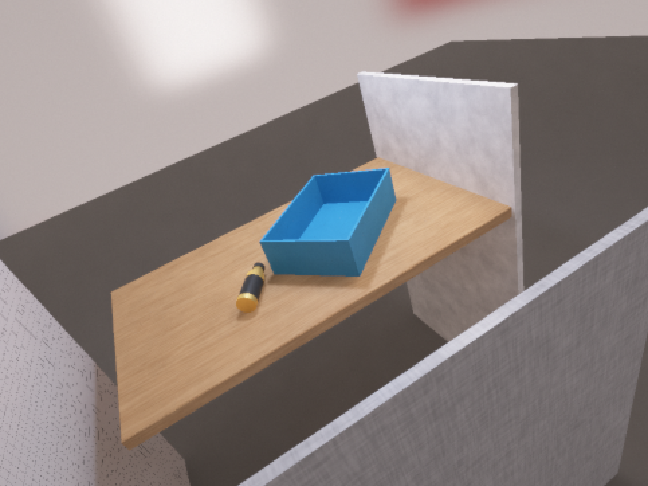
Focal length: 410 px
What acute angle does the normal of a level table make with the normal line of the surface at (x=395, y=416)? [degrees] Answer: 90
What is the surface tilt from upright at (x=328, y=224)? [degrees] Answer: 90
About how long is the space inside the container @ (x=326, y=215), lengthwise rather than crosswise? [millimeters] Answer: 320
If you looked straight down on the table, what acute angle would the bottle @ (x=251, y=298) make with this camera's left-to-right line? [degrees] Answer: 85
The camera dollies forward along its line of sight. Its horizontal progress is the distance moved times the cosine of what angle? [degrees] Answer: 31
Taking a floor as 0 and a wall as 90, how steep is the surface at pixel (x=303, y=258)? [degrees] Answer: 90
